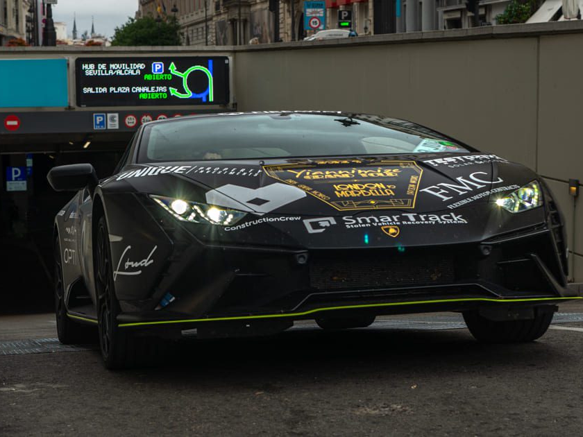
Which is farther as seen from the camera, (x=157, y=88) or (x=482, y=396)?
(x=157, y=88)

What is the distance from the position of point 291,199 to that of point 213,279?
464 millimetres

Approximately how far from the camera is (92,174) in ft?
19.8

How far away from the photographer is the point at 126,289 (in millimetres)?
5117

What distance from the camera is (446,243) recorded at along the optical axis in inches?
192

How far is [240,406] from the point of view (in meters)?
4.40

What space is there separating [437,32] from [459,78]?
99cm

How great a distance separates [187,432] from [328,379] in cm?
106

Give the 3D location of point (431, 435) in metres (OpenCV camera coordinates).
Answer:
(0.44, 0.68, 3.79)

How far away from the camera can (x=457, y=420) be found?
158 inches

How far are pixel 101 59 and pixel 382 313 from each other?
26777 millimetres

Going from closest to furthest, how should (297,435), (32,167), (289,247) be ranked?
(297,435) < (289,247) < (32,167)

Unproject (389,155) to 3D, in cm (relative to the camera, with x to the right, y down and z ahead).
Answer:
(47, -30, 570)

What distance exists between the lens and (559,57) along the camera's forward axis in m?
16.0

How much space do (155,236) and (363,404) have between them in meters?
1.18

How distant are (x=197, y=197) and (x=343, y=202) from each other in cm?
61

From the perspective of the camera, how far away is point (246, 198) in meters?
4.95

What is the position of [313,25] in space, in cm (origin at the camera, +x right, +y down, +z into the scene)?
(87, -766, 4746)

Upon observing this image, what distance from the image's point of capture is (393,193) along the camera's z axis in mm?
5044

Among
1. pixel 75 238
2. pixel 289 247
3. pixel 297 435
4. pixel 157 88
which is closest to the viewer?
pixel 297 435

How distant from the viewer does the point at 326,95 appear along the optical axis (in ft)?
80.6

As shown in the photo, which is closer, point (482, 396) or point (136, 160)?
point (482, 396)
